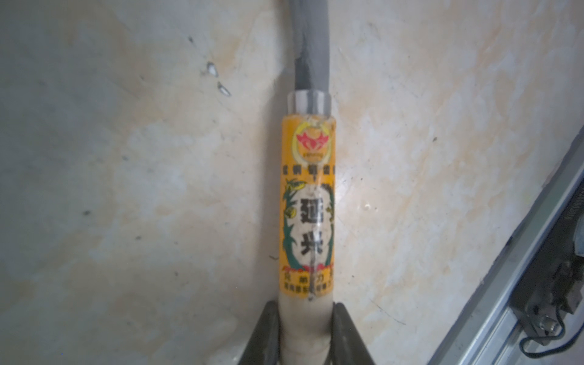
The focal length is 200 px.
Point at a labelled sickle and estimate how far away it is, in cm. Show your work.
Location: (307, 205)
Edges: (280, 182), (334, 182)
Size in pixels = 334 - 280 = 54 px
Actual size: about 2.0 cm
Distance from the camera = focal length * actual size / size in pixels = 200 * 2.0 / 54 = 7.4 cm
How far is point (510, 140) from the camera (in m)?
0.140
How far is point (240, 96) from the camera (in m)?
0.076
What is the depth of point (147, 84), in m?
0.066
